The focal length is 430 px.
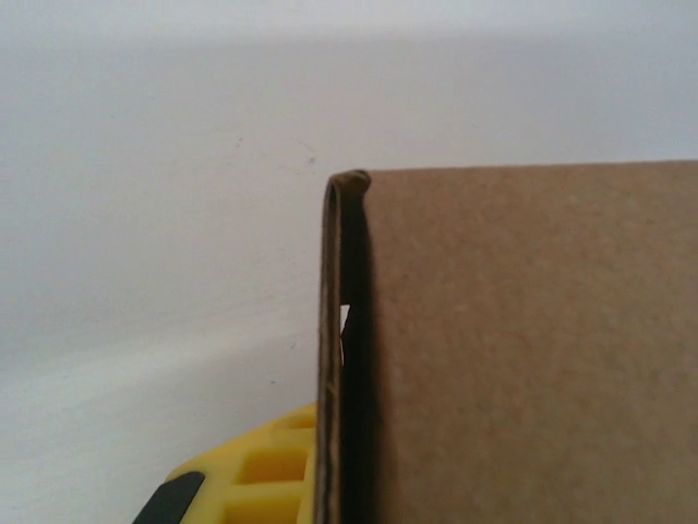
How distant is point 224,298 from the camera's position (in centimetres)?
19.7

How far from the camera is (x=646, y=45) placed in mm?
356

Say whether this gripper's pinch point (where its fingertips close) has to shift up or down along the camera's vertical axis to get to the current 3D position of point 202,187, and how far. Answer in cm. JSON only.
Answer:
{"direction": "up", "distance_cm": 7.1}

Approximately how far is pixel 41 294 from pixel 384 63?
0.220 meters

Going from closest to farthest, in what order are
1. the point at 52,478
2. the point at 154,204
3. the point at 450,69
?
the point at 52,478
the point at 154,204
the point at 450,69

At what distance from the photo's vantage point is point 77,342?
0.573 feet

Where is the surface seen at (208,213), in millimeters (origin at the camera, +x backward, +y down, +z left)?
(-205, -23, 66)

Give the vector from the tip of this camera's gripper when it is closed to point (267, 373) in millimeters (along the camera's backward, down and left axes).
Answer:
(-102, 16, 37)

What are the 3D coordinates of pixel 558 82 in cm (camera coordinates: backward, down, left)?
(-30.9, -13.1, -15.6)

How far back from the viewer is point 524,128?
28.6 cm

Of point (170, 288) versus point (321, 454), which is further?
point (170, 288)

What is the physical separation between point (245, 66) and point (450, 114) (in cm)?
12.7

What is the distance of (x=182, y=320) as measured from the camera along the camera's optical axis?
0.190 meters

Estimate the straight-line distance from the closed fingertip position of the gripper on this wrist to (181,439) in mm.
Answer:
117

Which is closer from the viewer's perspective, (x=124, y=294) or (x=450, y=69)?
(x=124, y=294)

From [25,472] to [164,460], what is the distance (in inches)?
1.89

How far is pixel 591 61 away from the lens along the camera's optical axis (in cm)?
32.7

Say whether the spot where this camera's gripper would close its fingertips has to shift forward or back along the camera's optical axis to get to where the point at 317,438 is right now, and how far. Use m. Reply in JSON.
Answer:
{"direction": "back", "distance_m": 0.021}

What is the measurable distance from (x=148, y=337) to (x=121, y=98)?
4.60 inches

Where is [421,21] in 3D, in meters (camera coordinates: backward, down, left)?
(-0.282, -0.160, -0.051)

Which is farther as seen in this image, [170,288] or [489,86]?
[489,86]

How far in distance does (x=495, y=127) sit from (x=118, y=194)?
22.6cm

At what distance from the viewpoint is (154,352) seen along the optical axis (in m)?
0.183

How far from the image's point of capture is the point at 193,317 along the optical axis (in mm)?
191

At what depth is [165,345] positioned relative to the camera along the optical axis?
0.185m

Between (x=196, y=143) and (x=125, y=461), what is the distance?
0.146 metres

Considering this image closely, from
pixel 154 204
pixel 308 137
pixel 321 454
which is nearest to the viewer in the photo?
pixel 321 454
